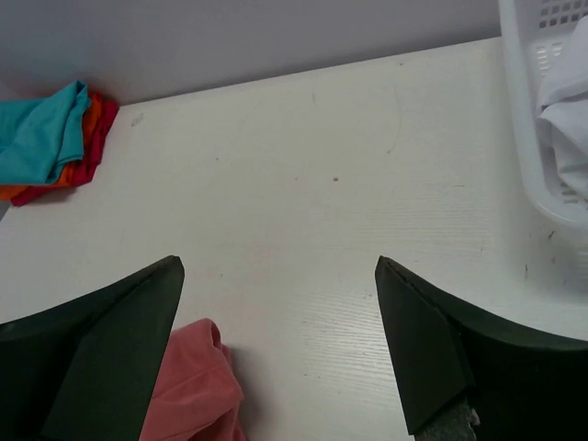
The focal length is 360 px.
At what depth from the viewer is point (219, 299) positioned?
43.7cm

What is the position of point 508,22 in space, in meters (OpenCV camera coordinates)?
(0.202, -0.192, 0.335)

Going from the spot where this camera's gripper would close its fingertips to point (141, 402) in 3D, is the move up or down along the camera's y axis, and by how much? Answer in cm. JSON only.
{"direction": "down", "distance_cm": 3.9}

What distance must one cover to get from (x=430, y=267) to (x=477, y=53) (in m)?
0.306

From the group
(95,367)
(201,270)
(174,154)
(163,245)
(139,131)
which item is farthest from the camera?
(139,131)

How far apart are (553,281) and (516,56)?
0.660ft

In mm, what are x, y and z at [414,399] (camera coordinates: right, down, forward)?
(35, 51, 105)

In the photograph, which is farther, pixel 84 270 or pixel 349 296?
pixel 84 270

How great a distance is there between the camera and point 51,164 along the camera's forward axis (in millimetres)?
638

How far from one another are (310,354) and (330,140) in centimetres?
28.0

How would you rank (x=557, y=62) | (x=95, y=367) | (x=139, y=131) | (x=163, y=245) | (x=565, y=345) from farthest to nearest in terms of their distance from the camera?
1. (x=139, y=131)
2. (x=163, y=245)
3. (x=557, y=62)
4. (x=95, y=367)
5. (x=565, y=345)

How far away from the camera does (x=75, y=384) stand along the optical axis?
7.7 cm

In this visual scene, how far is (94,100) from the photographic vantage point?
2.342ft

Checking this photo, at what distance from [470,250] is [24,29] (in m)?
0.798

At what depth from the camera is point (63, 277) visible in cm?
56.8

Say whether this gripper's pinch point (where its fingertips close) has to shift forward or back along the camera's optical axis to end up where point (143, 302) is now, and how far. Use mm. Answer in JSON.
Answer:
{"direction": "back", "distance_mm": 38}

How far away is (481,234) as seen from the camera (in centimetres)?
35.5

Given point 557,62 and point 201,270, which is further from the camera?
point 201,270

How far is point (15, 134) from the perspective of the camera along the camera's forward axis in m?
0.724

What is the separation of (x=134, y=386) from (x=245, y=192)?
410mm

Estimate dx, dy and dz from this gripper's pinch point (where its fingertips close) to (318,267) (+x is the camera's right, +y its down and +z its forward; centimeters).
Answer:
(3.3, 3.0, 25.7)

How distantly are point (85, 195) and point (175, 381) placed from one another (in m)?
0.497

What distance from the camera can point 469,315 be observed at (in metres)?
0.087

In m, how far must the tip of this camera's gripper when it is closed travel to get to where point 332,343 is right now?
0.237

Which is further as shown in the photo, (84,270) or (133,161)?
(133,161)

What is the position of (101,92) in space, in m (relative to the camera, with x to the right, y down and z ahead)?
(-0.399, -0.277, 0.737)

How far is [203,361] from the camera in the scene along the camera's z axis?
30.9 centimetres
